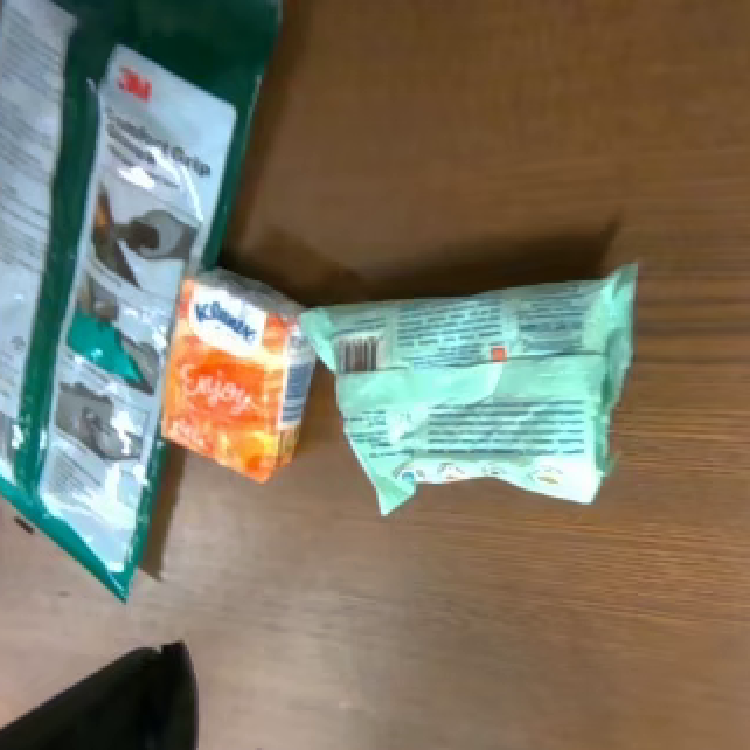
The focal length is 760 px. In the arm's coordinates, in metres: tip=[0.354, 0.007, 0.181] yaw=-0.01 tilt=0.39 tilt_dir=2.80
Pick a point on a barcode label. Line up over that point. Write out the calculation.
Barcode label: pixel (356, 349)
Going straight down, the gripper lands at: (683, 369)
Offset right in the picture ≈ -0.108 m
Offset up in the picture ≈ 0.005 m
Picture right, in the arm's axes = (cos(yaw), sin(yaw)) = (cos(-0.01), sin(-0.01)) = (1.000, -0.010)
Picture up, in the arm's axes = (-sin(yaw), cos(yaw)) = (0.010, 1.000)
Move = offset right × picture right + offset up × picture up = -0.108 × (1.000, -0.010) + 0.005 × (0.010, 1.000) = (-0.108, 0.006) m
New position = tip + move = (0.354, 0.007) + (-0.108, 0.006) = (0.246, 0.013) m
Length of the move = √((-0.108)² + 0.006²) = 0.108 m
Lined up already (within 0.02 m)? 0.108 ≥ 0.02, so no
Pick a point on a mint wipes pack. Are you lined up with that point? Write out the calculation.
Mint wipes pack: pixel (122, 73)
Going straight down, the gripper lands at: (683, 369)
Offset right in the picture ≈ -0.221 m
Offset up in the picture ≈ 0.103 m
Picture right, in the arm's axes = (cos(yaw), sin(yaw)) = (cos(-0.01), sin(-0.01)) = (1.000, -0.010)
Picture up, in the arm's axes = (-sin(yaw), cos(yaw)) = (0.010, 1.000)
Move = offset right × picture right + offset up × picture up = -0.221 × (1.000, -0.010) + 0.103 × (0.010, 1.000) = (-0.220, 0.105) m
New position = tip + move = (0.354, 0.007) + (-0.220, 0.105) = (0.134, 0.112) m
Length of the move = √((-0.220)² + 0.105²) = 0.244 m
Lined up (within 0.02 m)? 0.244 ≥ 0.02, so no
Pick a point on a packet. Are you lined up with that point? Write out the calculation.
Packet: pixel (480, 377)
Going straight down, the gripper lands at: (683, 369)
Offset right in the picture ≈ -0.060 m
Offset up in the picture ≈ 0.000 m
Picture right, in the arm's axes = (cos(yaw), sin(yaw)) = (cos(-0.01), sin(-0.01)) = (1.000, -0.010)
Picture up, in the arm's axes = (-sin(yaw), cos(yaw)) = (0.010, 1.000)
Move = offset right × picture right + offset up × picture up = -0.060 × (1.000, -0.010) + 0.000 × (0.010, 1.000) = (-0.060, 0.001) m
New position = tip + move = (0.354, 0.007) + (-0.060, 0.001) = (0.294, 0.008) m
Length of the move = √((-0.060)² + 0.001²) = 0.060 m
Lined up (within 0.02 m)? 0.060 ≥ 0.02, so no
